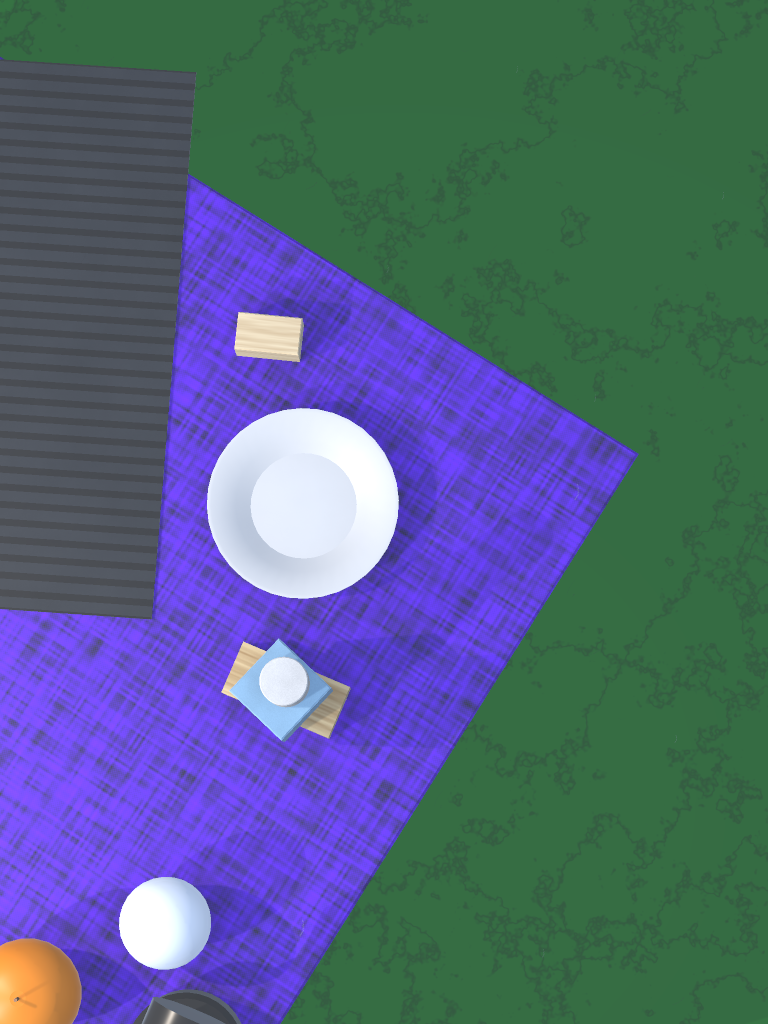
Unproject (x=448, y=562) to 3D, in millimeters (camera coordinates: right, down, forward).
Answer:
(49, 38, 1743)

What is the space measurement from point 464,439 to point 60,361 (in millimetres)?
315

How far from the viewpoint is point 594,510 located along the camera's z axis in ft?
5.733

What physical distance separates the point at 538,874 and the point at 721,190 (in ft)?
2.648

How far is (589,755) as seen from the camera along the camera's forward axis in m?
2.567

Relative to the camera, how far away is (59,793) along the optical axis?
1.724 metres

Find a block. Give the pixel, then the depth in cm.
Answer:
(269, 336), 173.6 cm

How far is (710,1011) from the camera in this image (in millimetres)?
2533

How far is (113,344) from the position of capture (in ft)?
5.783

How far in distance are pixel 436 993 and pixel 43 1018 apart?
3.162ft

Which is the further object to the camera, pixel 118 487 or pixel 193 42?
pixel 193 42

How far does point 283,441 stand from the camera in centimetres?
174.5

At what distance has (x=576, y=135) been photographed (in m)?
2.653

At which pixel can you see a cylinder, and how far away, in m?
(284, 681), 1.616 m

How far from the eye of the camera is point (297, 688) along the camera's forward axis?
5.299 feet

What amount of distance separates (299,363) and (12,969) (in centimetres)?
49.9

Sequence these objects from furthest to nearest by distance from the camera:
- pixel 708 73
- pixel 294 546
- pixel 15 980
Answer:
pixel 708 73
pixel 294 546
pixel 15 980

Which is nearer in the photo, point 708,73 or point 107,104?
point 107,104

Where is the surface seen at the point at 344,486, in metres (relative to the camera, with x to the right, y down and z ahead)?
(-0.030, -0.019, 1.747)
